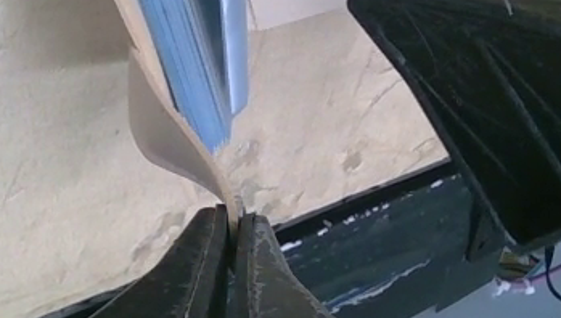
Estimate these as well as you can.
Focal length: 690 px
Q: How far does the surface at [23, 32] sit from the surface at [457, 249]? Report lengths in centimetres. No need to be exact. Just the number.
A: 34
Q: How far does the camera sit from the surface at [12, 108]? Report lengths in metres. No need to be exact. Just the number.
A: 0.23
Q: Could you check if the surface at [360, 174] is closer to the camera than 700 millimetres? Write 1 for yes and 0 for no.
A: 1
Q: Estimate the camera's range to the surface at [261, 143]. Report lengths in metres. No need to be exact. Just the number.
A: 0.31
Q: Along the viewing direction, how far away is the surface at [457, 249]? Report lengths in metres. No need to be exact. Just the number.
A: 0.47
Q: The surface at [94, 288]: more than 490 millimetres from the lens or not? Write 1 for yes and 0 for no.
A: 0
